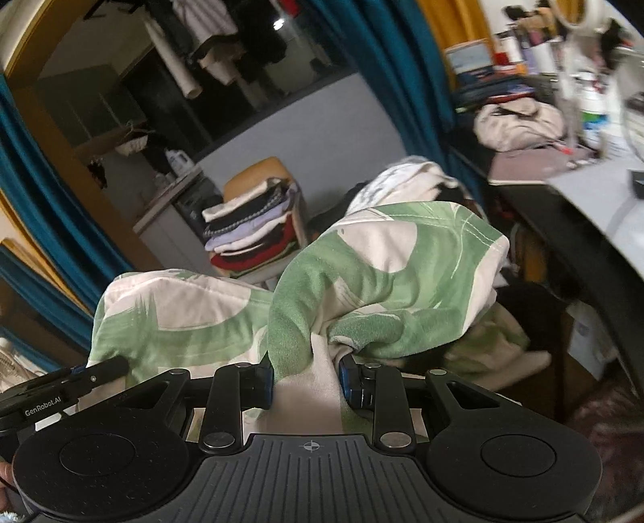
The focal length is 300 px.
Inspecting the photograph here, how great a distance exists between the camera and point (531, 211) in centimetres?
44.5

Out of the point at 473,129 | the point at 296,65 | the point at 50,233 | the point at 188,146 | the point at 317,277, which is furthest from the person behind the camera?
the point at 188,146

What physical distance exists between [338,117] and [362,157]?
40.4 cm

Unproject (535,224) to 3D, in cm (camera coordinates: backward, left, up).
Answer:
(-42.3, -40.6, 10.2)

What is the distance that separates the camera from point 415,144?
101.0 centimetres

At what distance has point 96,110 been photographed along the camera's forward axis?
1729mm

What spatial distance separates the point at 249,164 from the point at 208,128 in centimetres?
55.4

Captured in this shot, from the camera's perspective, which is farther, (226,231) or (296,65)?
(296,65)

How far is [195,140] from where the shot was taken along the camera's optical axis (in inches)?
100.06

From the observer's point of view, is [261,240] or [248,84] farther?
[248,84]

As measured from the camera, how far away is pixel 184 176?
2473 mm

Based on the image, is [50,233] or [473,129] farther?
[50,233]

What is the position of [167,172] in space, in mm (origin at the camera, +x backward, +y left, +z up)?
(-2699, 1409, 1097)

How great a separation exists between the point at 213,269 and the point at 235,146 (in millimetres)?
1115

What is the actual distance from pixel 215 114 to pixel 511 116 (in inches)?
98.88

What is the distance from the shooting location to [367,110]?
215.7 centimetres

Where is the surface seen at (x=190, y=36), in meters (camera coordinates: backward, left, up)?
(-1.170, 0.640, 1.345)

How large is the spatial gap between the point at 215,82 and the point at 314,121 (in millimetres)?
969

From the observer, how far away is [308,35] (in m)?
1.86

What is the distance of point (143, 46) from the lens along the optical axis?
1878 millimetres

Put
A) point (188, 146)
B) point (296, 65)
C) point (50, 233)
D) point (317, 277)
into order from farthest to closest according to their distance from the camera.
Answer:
point (188, 146) > point (296, 65) > point (50, 233) > point (317, 277)

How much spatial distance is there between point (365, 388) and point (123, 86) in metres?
3.26

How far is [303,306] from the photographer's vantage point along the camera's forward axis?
4.88 inches
